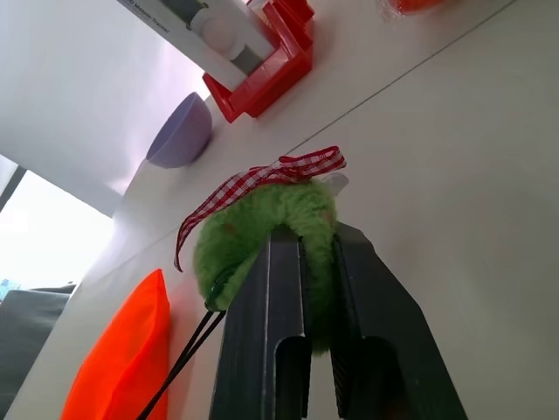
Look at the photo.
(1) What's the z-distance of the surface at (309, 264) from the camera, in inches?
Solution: 3.0 inches.
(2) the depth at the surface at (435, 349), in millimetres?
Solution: 59 millimetres.
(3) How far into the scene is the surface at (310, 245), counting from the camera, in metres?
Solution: 0.080 metres.
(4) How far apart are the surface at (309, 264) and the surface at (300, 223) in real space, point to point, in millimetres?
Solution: 12 millimetres.
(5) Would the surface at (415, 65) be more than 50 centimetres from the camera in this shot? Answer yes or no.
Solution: No.
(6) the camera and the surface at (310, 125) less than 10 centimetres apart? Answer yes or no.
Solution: No.
